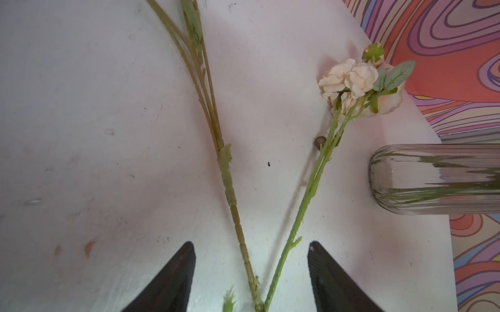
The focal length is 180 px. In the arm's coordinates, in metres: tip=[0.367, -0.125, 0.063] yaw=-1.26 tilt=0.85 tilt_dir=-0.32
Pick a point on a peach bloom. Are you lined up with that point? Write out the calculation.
Peach bloom: pixel (349, 78)
Spot straight below the gripper: (212, 234)
Offset right in the image ≈ 0.147 m
Offset up in the image ≈ 0.152 m
Image right, in the arm's axes = (cos(yaw), sin(yaw)) = (cos(-1.26), sin(-1.26)) = (0.306, -0.952)
Image up, in the arm's axes = (-sin(yaw), cos(yaw)) = (0.952, 0.306)
Move = offset right × image right + offset up × image up = 0.147 × (0.306, -0.952) + 0.152 × (0.952, 0.306) = (0.190, -0.093) m
New position = tip + move = (0.367, -0.125) + (0.190, -0.093) = (0.557, -0.218) m
Length of the move = √(0.190² + (-0.093)²) = 0.212 m
Lined up (within 0.02 m)? 0.212 ≥ 0.02, so no
